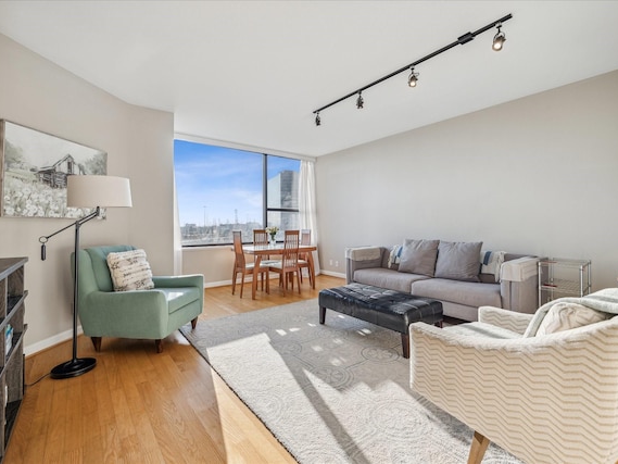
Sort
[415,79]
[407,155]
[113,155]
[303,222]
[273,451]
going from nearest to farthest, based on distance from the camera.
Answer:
[273,451], [415,79], [113,155], [407,155], [303,222]

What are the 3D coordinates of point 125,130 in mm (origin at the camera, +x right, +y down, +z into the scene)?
(-2166, -1195, 3568)

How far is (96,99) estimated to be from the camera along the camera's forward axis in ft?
10.5

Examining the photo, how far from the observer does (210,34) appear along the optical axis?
2.30m

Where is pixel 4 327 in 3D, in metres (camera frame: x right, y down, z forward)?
(-1.41, 0.45, 1.42)

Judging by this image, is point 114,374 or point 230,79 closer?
point 114,374

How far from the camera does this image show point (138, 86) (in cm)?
317

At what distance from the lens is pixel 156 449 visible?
148 centimetres

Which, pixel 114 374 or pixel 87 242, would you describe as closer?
pixel 114 374

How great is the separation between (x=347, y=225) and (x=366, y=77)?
10.6ft

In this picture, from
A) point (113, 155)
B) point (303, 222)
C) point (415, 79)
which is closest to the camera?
point (415, 79)

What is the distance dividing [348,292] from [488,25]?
248 cm

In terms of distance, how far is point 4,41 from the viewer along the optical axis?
237cm

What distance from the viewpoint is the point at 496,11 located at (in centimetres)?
201

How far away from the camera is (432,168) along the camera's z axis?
4.36m

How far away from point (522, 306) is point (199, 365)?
2934mm

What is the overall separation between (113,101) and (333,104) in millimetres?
2523

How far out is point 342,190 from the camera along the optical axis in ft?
19.5

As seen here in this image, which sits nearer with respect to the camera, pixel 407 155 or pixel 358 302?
pixel 358 302

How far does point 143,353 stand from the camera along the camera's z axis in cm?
258

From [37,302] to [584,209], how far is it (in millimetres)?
5311

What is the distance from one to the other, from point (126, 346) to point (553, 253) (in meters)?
4.48

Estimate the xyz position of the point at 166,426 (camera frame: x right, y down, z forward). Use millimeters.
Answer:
(-778, 1068, 1648)
